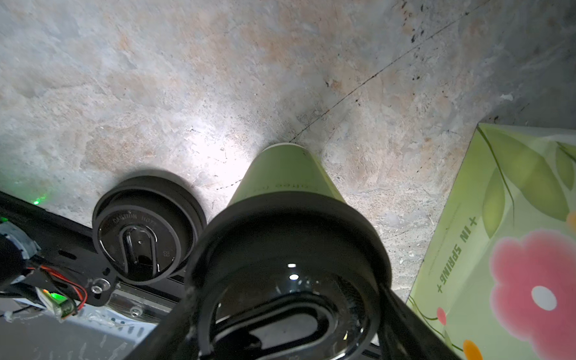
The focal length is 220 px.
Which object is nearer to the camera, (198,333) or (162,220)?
(198,333)

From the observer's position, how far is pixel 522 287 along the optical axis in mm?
136

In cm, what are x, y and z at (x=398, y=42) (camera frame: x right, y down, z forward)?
(8.0, -9.3, 15.7)

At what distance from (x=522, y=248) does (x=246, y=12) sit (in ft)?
0.740

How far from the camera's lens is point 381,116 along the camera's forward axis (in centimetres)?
17.7

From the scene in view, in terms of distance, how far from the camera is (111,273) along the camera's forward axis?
0.698 ft

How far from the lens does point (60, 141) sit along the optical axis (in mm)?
170

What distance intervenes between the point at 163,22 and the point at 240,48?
0.172 ft

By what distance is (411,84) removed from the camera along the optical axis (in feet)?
0.554

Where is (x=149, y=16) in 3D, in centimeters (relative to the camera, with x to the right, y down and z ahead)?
(-9.2, -10.1, 14.2)

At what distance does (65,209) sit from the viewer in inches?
7.64

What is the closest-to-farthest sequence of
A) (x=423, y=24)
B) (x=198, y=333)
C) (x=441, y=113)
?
(x=198, y=333) < (x=423, y=24) < (x=441, y=113)

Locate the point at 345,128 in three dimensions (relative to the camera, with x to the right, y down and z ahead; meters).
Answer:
(0.047, -0.040, 0.180)

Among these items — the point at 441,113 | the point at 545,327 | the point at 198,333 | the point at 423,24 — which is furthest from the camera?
the point at 441,113

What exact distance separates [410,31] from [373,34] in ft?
0.088

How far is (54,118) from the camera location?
0.536ft

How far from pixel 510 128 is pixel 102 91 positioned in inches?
11.65

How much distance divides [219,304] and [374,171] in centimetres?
16.4

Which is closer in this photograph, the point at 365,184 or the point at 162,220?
the point at 162,220

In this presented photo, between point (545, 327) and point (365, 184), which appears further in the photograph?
point (365, 184)

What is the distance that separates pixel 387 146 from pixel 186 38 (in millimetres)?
173

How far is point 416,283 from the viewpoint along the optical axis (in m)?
0.236

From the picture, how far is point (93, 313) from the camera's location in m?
0.245
